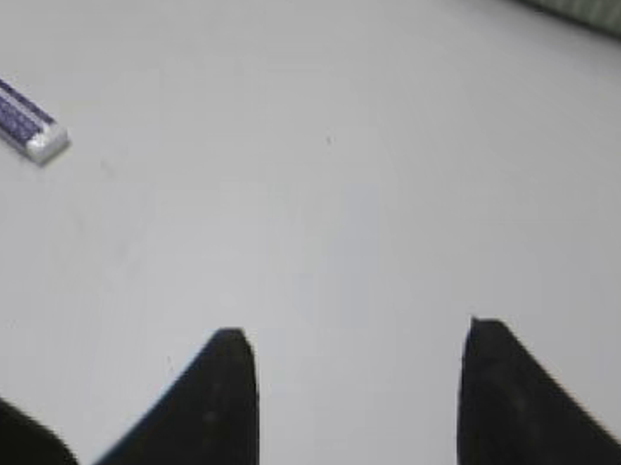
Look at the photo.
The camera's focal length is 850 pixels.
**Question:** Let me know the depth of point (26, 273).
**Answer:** Along the camera's viewing axis, point (26, 273) is 0.386m out.

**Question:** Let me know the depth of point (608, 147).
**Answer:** Along the camera's viewing axis, point (608, 147) is 0.446m out.

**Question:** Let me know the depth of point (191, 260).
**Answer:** Along the camera's viewing axis, point (191, 260) is 0.395m out.

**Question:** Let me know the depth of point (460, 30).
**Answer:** Along the camera's viewing axis, point (460, 30) is 0.483m out.

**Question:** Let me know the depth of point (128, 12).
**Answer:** Along the camera's viewing axis, point (128, 12) is 0.471m out.

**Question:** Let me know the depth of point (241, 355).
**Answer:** Along the camera's viewing axis, point (241, 355) is 0.108m out.

